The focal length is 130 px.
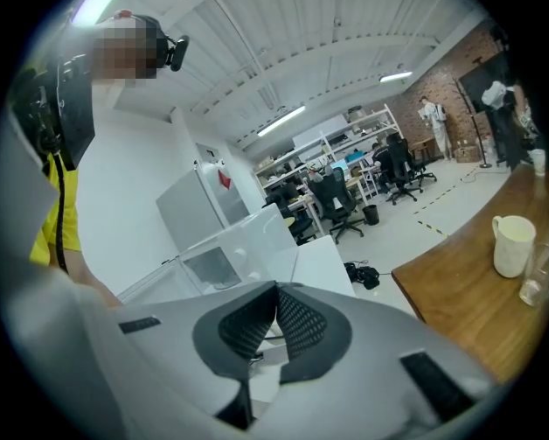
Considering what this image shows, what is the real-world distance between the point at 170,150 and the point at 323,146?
3017 mm

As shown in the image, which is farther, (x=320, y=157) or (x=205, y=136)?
(x=205, y=136)

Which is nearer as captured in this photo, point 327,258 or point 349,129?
point 327,258

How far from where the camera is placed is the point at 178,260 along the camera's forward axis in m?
0.496

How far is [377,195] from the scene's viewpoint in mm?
2593

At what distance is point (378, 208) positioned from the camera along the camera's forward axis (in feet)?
6.864

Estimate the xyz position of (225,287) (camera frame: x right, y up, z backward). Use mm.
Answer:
(-204, -284, -506)

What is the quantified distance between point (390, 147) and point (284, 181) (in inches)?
110.28

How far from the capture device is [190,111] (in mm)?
1498

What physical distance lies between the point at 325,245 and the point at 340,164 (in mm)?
2288

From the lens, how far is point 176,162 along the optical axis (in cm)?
132.0

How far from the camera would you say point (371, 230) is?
5.510 ft

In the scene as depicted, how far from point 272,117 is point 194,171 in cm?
311.2

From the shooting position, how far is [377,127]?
246.2 cm

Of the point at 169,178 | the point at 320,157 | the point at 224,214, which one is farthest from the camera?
the point at 320,157

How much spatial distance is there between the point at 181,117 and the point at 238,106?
117.6 centimetres

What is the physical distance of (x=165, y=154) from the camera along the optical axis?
3.938ft

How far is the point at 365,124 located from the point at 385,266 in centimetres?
377.0

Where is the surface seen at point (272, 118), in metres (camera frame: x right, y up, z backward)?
(-0.063, 2.613, -2.899)

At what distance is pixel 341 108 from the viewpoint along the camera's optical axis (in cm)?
272.0

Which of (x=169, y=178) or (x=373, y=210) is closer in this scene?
(x=169, y=178)

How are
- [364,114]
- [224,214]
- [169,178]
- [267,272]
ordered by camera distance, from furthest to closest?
1. [364,114]
2. [169,178]
3. [224,214]
4. [267,272]

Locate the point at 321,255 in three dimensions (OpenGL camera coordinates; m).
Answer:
(0.180, -0.139, -0.485)
